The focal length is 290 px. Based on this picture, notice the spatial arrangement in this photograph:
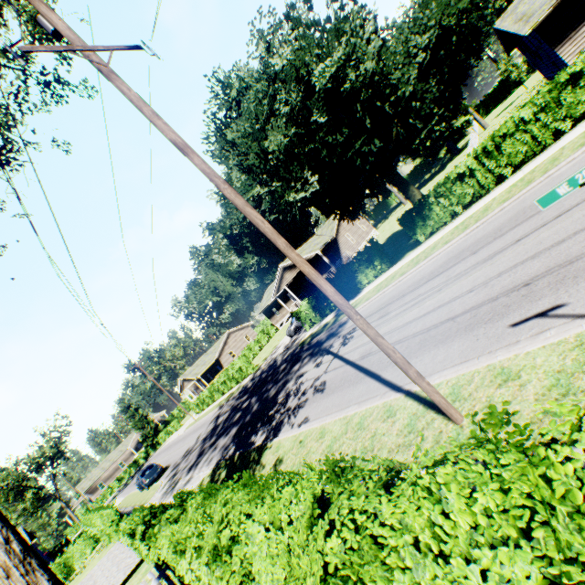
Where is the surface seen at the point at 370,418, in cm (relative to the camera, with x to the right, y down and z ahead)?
(195, 313, 729)

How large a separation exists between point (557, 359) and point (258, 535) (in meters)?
4.93

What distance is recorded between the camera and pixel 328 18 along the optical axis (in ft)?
43.3

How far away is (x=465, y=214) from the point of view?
48.6 feet

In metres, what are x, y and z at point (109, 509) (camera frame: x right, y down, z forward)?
(-12.77, 15.12, 20.38)

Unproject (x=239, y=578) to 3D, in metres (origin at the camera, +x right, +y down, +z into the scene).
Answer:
(-0.59, 3.19, 3.27)

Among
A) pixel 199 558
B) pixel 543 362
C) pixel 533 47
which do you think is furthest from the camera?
pixel 533 47

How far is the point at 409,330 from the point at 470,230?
20.0 ft

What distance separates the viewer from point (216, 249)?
6412cm

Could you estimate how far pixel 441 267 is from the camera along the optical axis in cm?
1191

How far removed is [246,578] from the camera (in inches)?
163

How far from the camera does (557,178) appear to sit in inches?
388

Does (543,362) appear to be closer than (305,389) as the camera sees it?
Yes

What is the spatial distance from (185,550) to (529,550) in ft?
21.1

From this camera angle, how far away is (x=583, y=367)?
4090 millimetres

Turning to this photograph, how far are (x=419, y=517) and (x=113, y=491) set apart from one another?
7713 cm

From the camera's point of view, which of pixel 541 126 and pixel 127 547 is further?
pixel 127 547

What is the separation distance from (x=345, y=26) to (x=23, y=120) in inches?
590

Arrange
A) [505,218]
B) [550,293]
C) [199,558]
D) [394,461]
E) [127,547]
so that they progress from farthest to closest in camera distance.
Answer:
[127,547] > [505,218] > [550,293] > [199,558] > [394,461]

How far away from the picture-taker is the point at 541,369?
4586 millimetres

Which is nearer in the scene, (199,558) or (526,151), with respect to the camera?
(199,558)

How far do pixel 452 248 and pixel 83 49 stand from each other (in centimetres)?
1324

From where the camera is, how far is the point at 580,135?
10836mm
